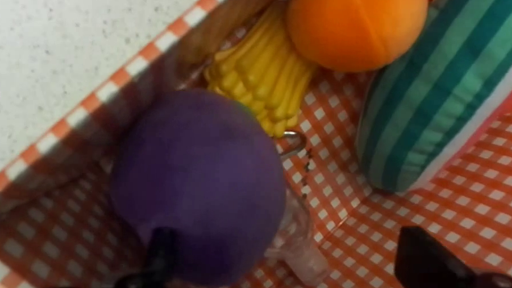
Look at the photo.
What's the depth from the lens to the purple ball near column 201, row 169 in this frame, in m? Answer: roughly 0.149 m
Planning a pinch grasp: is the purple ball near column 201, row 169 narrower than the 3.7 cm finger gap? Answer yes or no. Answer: no
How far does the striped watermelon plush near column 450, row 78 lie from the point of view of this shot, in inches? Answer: roughly 7.0 in
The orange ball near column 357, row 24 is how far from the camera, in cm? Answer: roughly 16.6 cm
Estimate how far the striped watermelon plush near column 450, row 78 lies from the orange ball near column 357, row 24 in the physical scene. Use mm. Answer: roughly 50 mm
